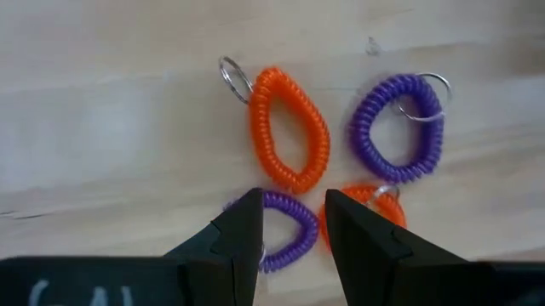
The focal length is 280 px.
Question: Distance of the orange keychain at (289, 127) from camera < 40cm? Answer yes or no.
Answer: Yes

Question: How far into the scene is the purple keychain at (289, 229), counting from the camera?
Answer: 16cm

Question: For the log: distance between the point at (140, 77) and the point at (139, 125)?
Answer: 2cm

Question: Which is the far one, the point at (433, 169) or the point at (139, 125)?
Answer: The point at (433, 169)

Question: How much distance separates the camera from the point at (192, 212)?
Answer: 15cm

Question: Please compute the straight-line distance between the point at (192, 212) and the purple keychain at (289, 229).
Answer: 6cm

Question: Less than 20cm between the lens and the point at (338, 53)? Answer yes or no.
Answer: Yes

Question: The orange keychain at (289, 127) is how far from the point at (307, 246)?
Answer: 7cm

